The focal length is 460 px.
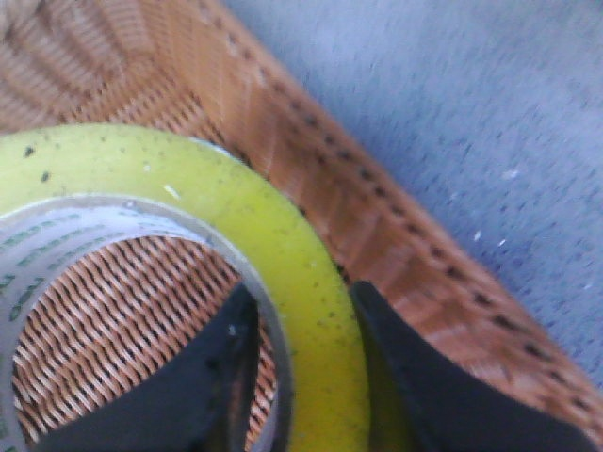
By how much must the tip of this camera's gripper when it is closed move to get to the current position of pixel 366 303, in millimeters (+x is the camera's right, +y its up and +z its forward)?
(14, 12, -16)

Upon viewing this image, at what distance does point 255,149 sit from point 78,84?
0.11m

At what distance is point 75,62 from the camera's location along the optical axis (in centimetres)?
25.8

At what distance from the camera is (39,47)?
9.55 inches

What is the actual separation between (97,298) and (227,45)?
14.6cm

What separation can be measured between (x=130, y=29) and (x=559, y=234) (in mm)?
250

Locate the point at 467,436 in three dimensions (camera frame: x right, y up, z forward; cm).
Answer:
(1.9, -2.6, 5.3)

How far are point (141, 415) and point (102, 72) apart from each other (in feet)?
0.83

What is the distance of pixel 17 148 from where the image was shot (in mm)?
89

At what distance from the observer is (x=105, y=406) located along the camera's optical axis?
2.37 inches

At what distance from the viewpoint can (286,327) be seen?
89 millimetres

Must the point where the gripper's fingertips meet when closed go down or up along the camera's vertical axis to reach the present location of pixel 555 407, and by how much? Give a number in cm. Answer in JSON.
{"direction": "down", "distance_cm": 3.6}

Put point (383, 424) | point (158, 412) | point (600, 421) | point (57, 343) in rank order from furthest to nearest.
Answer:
point (57, 343) → point (600, 421) → point (383, 424) → point (158, 412)

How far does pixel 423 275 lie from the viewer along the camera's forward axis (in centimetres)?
18.4

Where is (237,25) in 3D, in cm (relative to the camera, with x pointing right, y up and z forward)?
(-2.8, 7.9, 20.3)

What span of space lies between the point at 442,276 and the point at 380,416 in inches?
3.97

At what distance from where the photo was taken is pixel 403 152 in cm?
24.8

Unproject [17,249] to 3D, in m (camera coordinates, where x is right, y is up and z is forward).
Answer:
(-0.060, -0.009, 0.099)

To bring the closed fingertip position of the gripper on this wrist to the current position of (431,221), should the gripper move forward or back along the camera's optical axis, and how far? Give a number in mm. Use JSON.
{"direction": "forward", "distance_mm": 59}

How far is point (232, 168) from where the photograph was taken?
0.09m

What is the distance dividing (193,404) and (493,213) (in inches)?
8.15

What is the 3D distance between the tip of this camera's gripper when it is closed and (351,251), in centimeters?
10.8

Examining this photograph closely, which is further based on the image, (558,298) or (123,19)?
(123,19)

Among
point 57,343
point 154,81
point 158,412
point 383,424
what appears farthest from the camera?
point 154,81

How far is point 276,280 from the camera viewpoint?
9.1 cm

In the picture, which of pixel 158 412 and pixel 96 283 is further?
pixel 96 283

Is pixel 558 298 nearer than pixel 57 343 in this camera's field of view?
Yes
